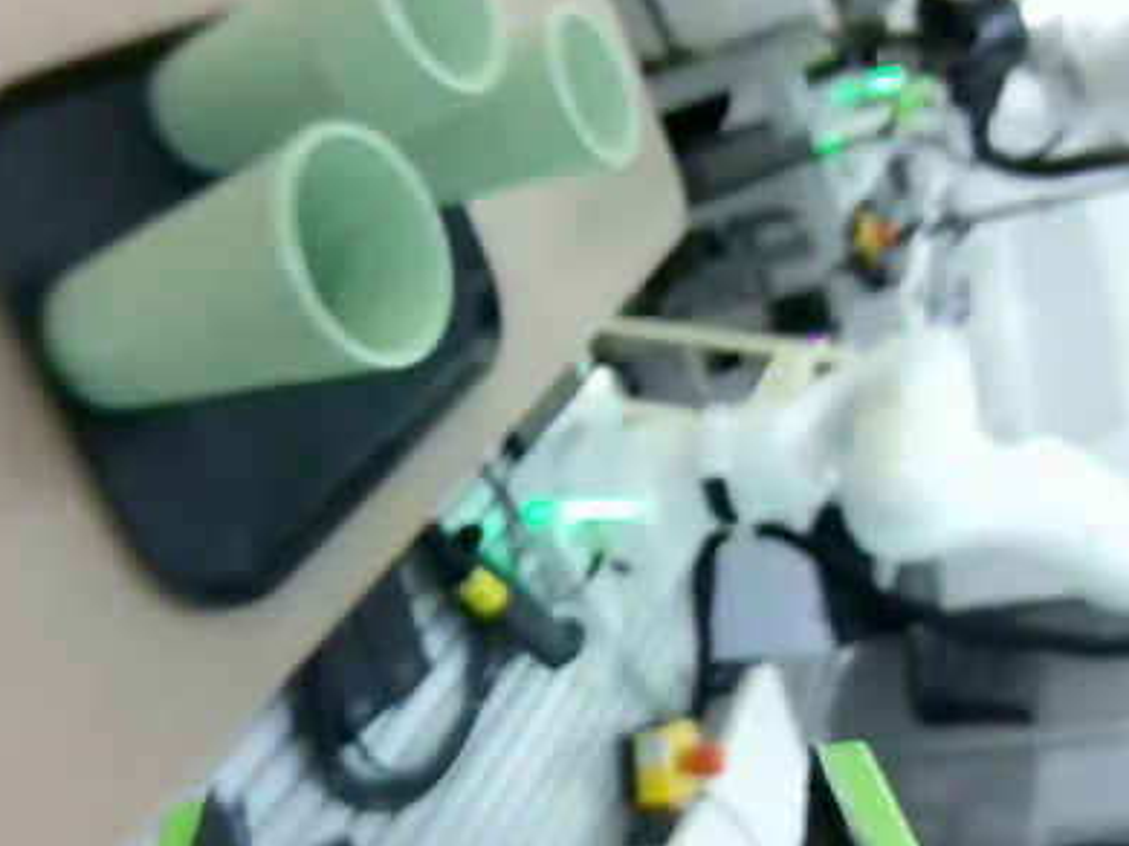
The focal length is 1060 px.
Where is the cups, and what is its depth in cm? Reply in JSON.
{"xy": [279, 270], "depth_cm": 33.4}
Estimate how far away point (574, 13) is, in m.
0.535
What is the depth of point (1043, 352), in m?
2.114
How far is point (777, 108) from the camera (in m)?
2.218
